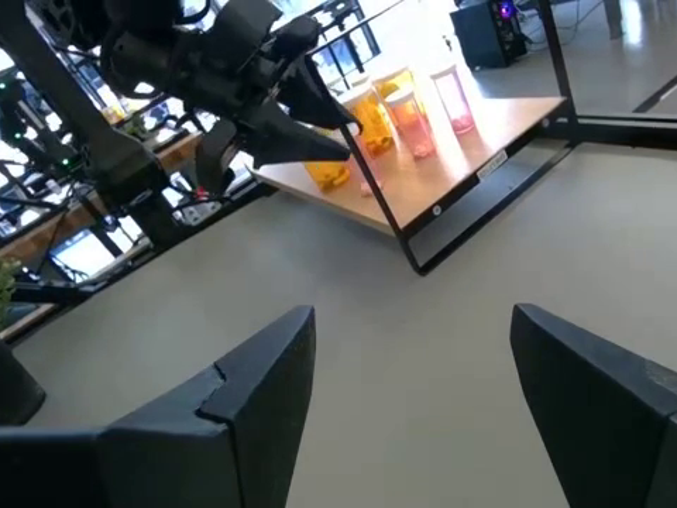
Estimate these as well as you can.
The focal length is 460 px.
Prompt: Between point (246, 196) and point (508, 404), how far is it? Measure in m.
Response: Approximately 0.564 metres.

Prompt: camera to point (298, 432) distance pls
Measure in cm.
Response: 9.3 centimetres.

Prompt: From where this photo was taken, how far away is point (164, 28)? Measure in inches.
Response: Somewhere near 14.3 inches.

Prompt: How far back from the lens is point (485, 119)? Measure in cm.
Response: Around 41.9 centimetres.

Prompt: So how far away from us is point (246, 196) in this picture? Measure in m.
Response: It's about 0.717 metres away.

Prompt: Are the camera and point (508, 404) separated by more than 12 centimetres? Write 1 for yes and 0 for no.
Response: 1

